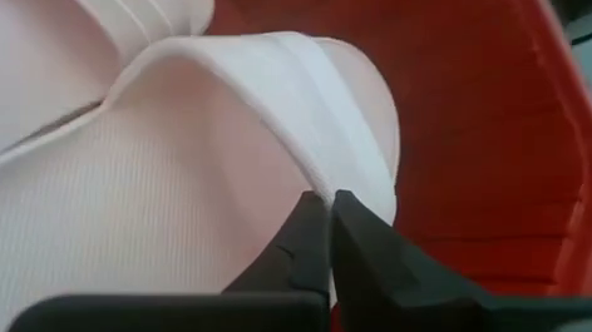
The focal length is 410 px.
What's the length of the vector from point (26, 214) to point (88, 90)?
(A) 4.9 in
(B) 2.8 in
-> A
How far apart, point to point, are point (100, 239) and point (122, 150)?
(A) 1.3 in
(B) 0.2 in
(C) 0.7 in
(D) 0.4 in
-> A
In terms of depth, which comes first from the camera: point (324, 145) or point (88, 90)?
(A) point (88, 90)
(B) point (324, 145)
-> B
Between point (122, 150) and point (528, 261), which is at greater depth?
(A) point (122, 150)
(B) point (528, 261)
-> B
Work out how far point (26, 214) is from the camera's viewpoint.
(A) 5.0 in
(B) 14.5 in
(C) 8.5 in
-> A
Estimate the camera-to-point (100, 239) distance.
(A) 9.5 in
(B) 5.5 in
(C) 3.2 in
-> B
